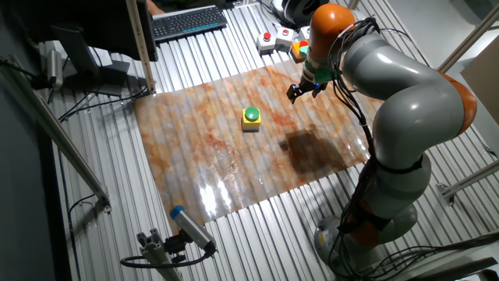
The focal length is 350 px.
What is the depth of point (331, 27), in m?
0.951
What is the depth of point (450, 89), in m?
0.723
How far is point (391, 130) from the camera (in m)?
0.719
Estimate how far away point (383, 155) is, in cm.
78.6
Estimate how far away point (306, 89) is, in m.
1.252
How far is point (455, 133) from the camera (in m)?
0.728
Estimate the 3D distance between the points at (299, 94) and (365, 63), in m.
0.442
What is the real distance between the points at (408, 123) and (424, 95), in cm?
7.3
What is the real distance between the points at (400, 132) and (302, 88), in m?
0.576
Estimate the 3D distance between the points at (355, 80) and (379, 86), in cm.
5.8
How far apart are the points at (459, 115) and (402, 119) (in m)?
0.115
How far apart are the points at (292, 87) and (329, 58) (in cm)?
21.5
